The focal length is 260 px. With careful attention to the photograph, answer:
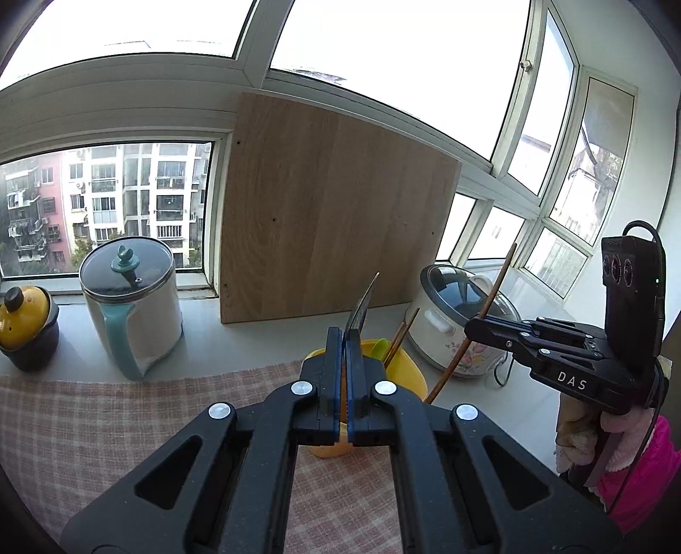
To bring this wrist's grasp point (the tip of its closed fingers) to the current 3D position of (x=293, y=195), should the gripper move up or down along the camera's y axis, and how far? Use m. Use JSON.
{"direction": "up", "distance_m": 0.160}

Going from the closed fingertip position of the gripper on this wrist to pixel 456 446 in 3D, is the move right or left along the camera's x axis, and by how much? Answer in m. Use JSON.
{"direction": "right", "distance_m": 0.033}

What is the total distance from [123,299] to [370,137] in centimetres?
48.6

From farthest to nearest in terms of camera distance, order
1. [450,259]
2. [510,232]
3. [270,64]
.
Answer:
[510,232], [450,259], [270,64]

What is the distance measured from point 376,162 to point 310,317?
35.0 cm

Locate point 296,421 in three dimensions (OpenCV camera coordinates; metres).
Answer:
(-0.013, 0.045, 0.068)

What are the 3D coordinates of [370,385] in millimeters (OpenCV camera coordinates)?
(10, 40, 82)

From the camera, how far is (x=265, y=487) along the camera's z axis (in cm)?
4.1

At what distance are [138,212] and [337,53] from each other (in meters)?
0.519

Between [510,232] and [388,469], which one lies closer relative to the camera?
[388,469]

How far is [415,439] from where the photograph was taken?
0.183 feet

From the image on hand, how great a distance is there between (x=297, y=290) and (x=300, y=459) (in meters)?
0.318

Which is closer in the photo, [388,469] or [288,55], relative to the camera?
[388,469]

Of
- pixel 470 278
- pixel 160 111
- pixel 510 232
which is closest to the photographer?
pixel 160 111

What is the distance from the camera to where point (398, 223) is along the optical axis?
0.579m

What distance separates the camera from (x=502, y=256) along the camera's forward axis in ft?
4.562

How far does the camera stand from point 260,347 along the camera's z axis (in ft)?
1.470

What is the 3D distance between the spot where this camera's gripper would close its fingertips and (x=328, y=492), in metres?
0.288

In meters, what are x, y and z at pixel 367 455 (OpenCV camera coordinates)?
(0.038, 0.277, 0.317)

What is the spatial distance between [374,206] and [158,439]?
1.831 feet

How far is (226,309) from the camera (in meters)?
0.456

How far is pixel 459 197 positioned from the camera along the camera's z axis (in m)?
0.860

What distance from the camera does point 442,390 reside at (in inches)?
18.41

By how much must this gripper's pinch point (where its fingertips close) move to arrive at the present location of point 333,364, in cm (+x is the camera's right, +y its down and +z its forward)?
(-0.3, 0.0, -4.0)

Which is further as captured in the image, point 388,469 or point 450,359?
point 450,359

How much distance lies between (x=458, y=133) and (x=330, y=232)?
1.855 ft

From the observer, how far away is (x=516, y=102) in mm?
681
